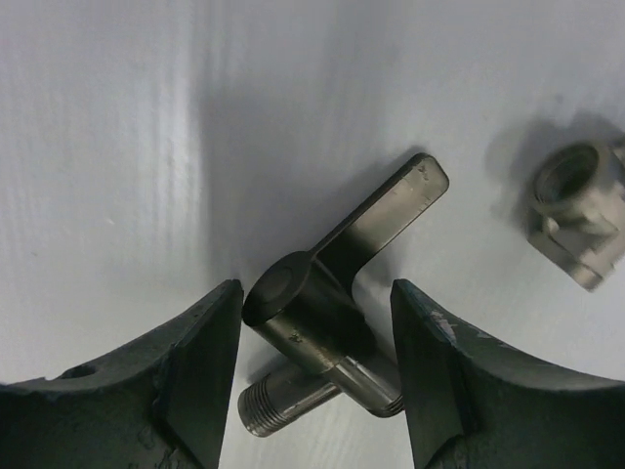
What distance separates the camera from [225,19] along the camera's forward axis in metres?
0.112

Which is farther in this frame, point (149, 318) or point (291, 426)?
point (291, 426)

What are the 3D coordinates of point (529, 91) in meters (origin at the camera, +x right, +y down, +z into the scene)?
(0.065, -0.043, 0.124)

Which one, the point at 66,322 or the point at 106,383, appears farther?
the point at 66,322

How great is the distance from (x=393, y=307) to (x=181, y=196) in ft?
0.257

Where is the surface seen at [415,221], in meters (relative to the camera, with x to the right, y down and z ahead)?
(0.035, -0.004, 0.142)

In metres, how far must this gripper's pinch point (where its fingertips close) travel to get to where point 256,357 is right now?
0.040

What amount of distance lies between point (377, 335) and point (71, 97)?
120mm

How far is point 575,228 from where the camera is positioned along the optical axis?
0.124 m

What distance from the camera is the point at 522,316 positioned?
162mm

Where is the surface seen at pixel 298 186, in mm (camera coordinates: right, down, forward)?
(-4, -15, 134)

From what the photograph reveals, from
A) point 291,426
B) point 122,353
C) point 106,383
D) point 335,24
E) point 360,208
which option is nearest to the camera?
point 106,383

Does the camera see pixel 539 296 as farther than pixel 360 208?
Yes

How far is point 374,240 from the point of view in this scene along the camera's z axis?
13.9 centimetres

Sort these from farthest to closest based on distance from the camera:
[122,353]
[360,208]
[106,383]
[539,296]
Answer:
[539,296]
[360,208]
[122,353]
[106,383]

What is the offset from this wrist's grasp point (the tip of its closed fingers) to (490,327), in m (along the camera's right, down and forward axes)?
(0.069, 0.018, 0.015)

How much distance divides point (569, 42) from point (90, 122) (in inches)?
5.51

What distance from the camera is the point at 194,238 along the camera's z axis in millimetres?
141

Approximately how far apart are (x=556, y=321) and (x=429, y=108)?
103 mm

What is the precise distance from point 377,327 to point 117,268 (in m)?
0.096

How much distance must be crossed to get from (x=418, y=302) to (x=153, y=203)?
0.284 feet

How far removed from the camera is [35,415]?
46 millimetres

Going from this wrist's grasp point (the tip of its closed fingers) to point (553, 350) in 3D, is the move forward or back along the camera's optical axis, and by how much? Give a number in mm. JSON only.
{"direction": "forward", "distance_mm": 22}

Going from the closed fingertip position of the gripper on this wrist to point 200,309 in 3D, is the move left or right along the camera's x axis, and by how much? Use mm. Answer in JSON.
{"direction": "left", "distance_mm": 31}

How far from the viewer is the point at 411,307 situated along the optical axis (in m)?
0.114

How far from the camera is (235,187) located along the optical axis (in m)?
0.133

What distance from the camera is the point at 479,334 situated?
3.72 inches
